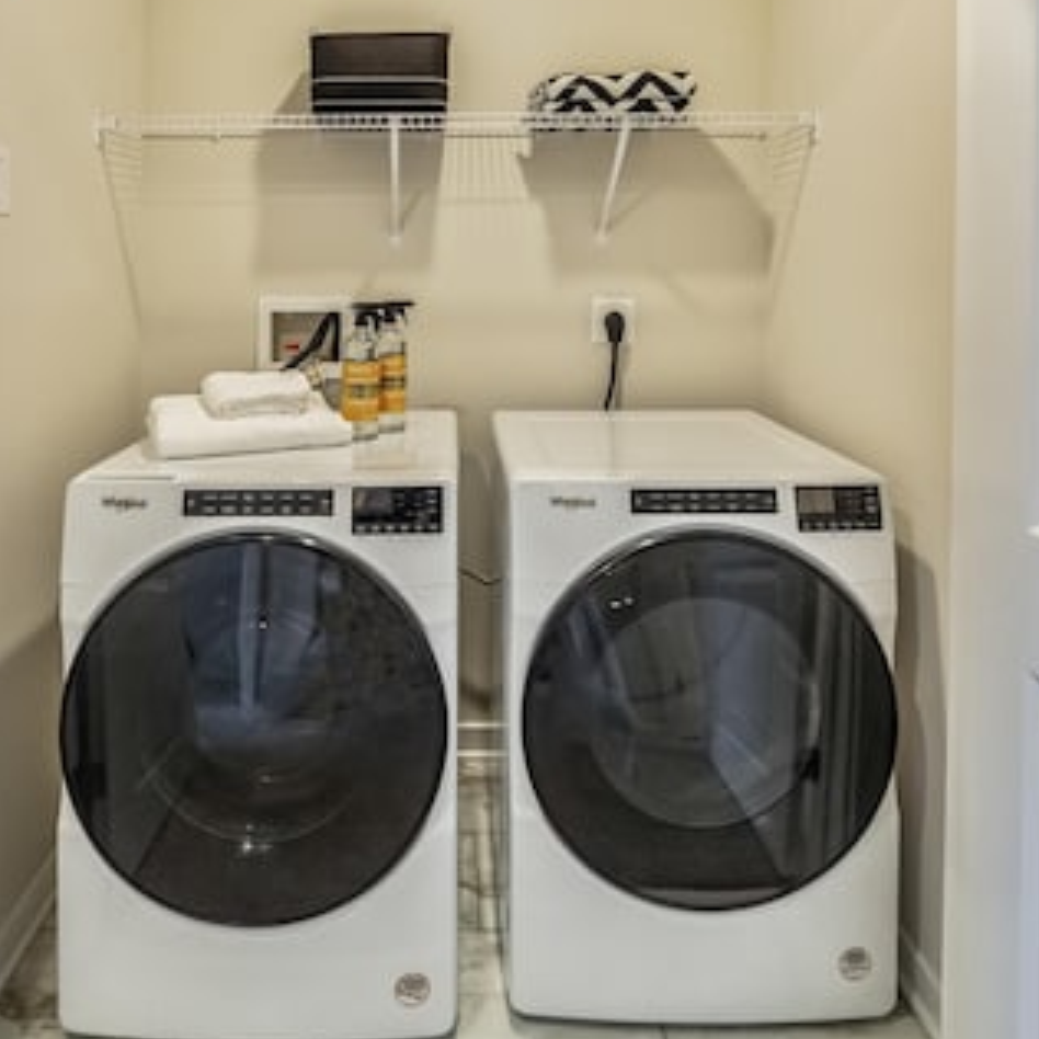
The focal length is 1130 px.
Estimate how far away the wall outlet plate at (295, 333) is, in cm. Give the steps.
Opposite edges: (255, 323), (352, 323)
True span ≈ 23.6 cm
Span in pixels = 352 − 255 = 97 px
Depth = focal length × true span / span in pixels = 1130 × 23.6 / 97 = 274.9 cm
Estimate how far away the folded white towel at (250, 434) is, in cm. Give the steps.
Opposite edges: (145, 435), (349, 424)
True span ≈ 34.7 cm
Span in pixels = √((349 − 145)² + (435 − 424)²) = 204 px
Depth = focal length × true span / span in pixels = 1130 × 34.7 / 204 = 192.2 cm
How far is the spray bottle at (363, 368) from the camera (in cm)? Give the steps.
Opposite edges: (363, 312), (359, 439)
True span ≈ 23.8 cm
Span in pixels = √((363 − 359)² + (439 − 312)²) = 127 px
Depth = focal length × true span / span in pixels = 1130 × 23.8 / 127 = 211.8 cm
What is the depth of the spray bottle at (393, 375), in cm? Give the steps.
Opposite edges: (391, 303), (390, 434)
True span ≈ 25.7 cm
Span in pixels = √((391 − 390)² + (434 − 303)²) = 131 px
Depth = focal length × true span / span in pixels = 1130 × 25.7 / 131 = 221.7 cm
